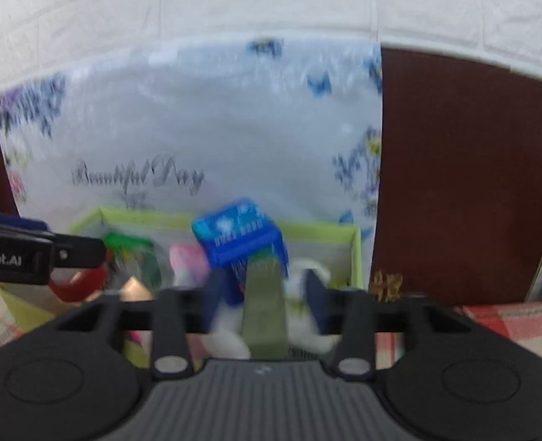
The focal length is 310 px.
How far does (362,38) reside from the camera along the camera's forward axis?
0.218 metres

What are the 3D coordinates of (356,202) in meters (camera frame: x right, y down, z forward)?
(0.072, -0.015, 0.256)

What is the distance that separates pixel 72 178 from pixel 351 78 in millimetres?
310

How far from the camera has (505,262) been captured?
0.251m

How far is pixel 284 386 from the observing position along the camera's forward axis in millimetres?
54

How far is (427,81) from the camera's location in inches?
8.04

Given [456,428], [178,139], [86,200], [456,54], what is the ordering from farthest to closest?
[86,200]
[178,139]
[456,54]
[456,428]

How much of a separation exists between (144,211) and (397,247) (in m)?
0.250

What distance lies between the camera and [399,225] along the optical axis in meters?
0.259

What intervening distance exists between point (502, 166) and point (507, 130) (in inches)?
1.29

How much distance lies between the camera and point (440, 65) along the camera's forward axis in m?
0.197

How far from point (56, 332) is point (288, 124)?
8.61 inches

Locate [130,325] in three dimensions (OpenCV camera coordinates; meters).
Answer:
(-0.041, 0.031, 0.081)

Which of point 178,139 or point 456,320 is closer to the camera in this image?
point 456,320

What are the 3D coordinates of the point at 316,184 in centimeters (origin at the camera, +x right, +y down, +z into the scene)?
(3.8, -3.0, 25.6)

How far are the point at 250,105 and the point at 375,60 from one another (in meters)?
0.107

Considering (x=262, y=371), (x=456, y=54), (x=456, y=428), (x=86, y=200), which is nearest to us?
(x=456, y=428)

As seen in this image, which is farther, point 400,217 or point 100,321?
point 400,217

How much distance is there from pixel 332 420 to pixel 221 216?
7.81 inches

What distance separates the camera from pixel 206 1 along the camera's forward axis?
0.225 m

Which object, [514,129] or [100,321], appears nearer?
[100,321]

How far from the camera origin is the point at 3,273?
0.093 meters

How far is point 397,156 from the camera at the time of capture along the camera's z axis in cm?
23.4
